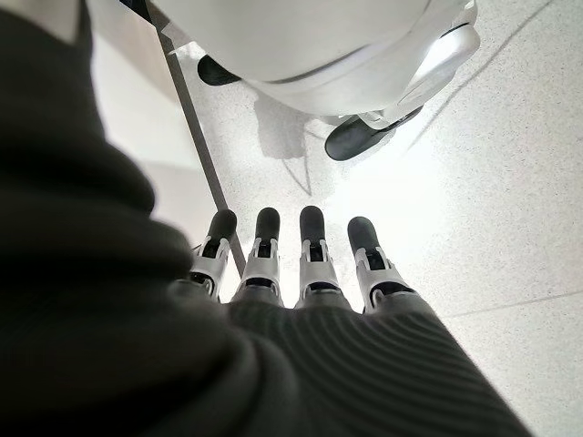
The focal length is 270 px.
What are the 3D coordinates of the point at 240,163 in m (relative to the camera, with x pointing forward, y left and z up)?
(0.595, 0.059, 0.125)

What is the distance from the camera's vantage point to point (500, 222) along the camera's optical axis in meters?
0.494

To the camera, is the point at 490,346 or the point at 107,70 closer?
the point at 107,70

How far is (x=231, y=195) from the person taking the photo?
1.979ft

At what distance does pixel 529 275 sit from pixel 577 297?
0.308ft

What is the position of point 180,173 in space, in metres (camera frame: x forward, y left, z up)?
(0.445, 0.142, 0.077)

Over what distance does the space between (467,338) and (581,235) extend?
0.271m

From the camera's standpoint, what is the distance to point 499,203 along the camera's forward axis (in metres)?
0.490

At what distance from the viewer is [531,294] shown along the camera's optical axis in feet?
1.642

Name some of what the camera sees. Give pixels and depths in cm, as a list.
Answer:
- floor [510, 183]: 48.0 cm

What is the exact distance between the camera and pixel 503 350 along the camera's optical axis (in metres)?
0.529

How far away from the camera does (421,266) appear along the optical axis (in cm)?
54.1

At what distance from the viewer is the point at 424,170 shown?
1.678 ft

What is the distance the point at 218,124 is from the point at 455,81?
1.486ft

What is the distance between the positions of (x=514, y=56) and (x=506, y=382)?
612 millimetres

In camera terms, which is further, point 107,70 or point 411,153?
point 411,153

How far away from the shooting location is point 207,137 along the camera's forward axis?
0.600 meters
